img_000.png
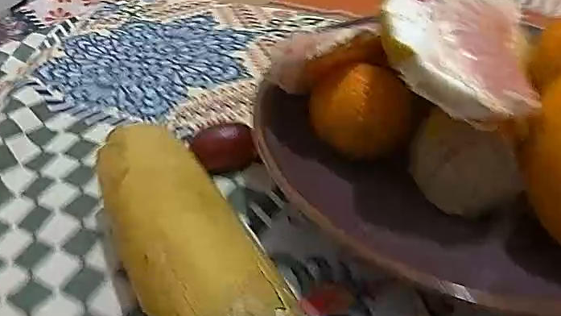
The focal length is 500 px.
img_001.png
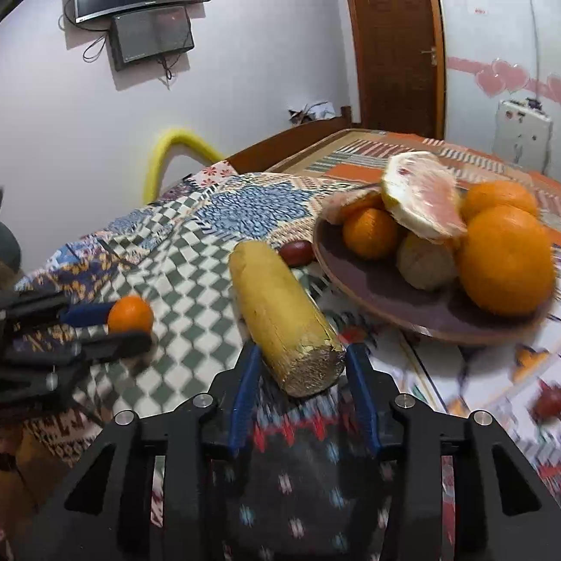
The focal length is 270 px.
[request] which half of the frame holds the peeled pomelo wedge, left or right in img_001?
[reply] Right.
